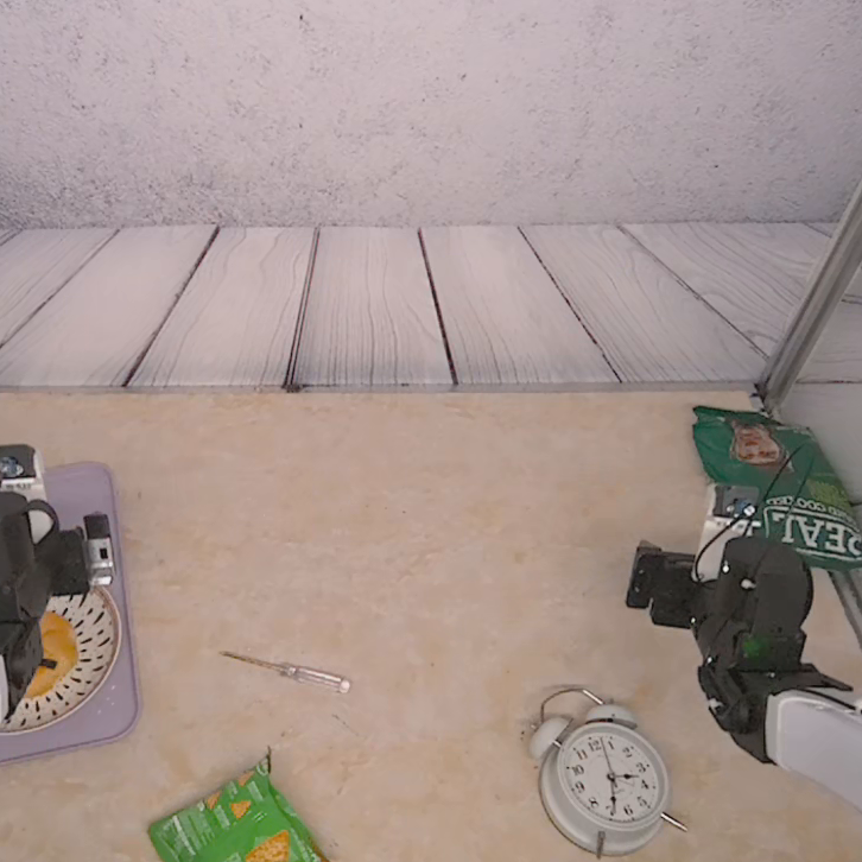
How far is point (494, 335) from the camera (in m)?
1.21
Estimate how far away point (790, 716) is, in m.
0.63
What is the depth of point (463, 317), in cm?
118.5
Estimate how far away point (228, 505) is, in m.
1.12
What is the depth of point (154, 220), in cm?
107.3
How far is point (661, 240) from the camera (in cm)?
109.3
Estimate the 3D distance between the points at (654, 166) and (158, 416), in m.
0.69
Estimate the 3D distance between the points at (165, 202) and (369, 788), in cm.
69.0
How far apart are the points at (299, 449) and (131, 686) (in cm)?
39.4
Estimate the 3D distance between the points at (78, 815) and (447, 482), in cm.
57.3
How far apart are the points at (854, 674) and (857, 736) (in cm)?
47.3
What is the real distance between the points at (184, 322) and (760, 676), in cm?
79.0
